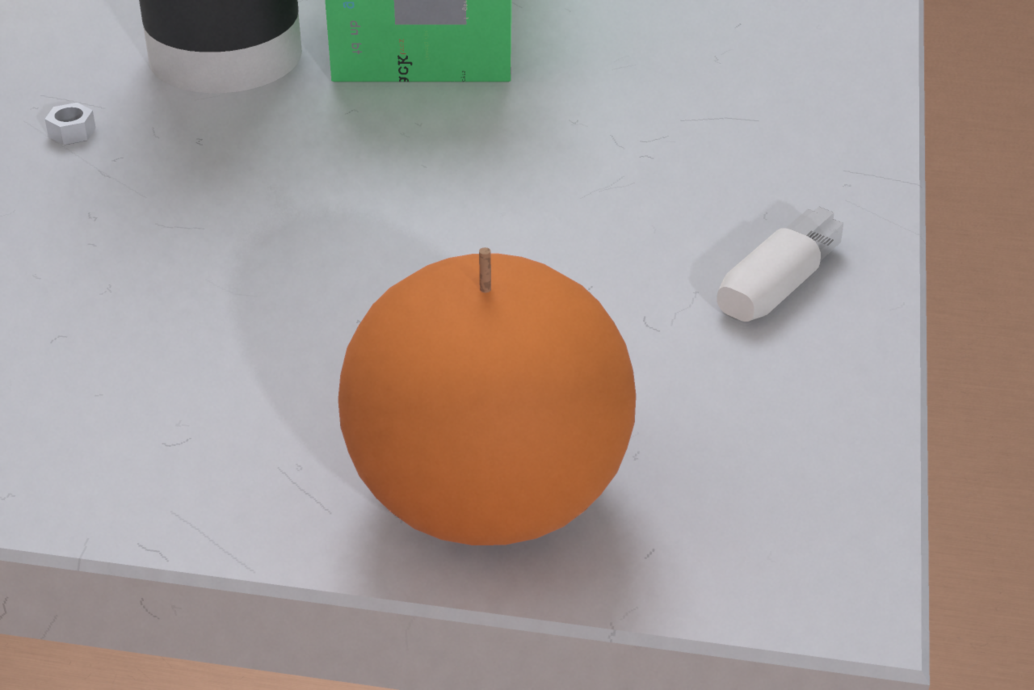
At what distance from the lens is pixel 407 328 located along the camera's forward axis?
1.206 ft

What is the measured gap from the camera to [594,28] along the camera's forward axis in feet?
1.942

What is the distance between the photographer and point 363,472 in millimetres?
378

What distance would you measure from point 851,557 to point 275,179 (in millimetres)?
218

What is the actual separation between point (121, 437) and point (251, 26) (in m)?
0.173

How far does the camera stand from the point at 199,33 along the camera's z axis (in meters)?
0.545

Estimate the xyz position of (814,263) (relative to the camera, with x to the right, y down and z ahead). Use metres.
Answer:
(0.082, -0.022, 0.473)

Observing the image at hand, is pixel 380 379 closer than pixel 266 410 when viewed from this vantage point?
Yes

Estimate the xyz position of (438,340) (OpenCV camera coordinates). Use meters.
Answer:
(-0.017, -0.001, 0.363)

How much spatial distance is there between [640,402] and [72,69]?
0.247 m

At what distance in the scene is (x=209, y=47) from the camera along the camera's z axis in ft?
1.797

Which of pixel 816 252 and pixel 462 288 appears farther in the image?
pixel 816 252

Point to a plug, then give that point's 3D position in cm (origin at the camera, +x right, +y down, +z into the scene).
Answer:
(779, 265), at (7.1, -2.1, 46.3)

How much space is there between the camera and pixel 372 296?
1.550 ft

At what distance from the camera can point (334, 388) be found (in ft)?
1.450

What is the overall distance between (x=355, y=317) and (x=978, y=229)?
4.920 feet

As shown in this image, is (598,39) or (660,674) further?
(598,39)

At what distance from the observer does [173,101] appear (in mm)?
554
